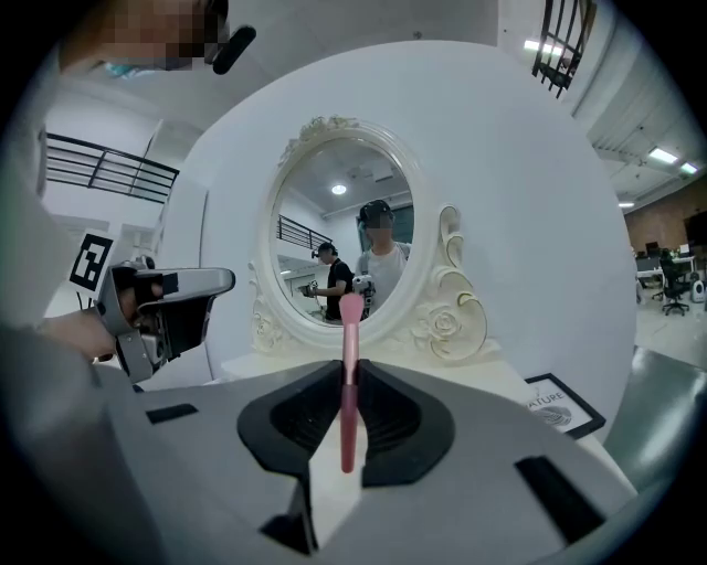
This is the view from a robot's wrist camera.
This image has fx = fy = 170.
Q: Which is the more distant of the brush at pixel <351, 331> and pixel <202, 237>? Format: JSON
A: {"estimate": "pixel <202, 237>"}
